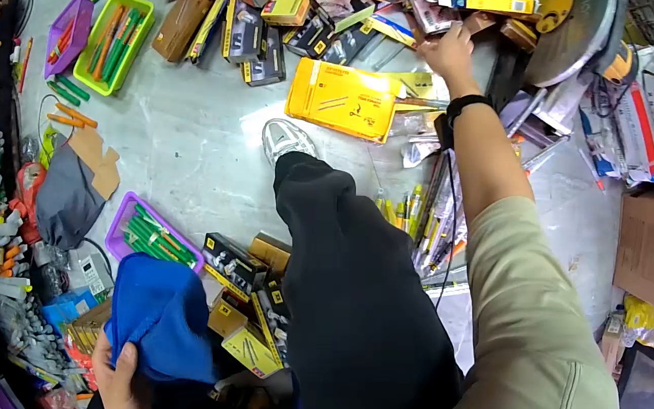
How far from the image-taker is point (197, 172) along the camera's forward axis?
0.754m

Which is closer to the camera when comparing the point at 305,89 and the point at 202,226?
the point at 305,89

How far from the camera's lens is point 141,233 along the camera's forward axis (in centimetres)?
73.4

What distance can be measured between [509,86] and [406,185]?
0.368 m

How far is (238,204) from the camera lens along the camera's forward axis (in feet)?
2.489

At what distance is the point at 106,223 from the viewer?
75.9 cm

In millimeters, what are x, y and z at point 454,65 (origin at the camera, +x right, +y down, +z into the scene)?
(214, -234, 459)

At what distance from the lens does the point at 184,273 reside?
315mm

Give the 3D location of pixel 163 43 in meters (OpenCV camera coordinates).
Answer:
(-0.414, -0.385, 0.621)

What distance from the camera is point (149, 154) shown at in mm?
731

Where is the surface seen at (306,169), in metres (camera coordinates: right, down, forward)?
(-0.036, -0.059, 0.531)

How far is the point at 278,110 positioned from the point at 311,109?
0.098m

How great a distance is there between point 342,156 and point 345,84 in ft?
0.557

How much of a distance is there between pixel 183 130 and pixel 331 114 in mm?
385

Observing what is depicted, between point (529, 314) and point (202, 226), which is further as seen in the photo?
point (202, 226)

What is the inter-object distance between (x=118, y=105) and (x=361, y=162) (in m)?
0.695

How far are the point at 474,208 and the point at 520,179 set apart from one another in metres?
0.068

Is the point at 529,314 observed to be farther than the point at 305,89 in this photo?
No

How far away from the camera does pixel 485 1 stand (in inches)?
18.64

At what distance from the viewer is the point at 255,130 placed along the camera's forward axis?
739mm

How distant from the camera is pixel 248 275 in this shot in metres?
0.660
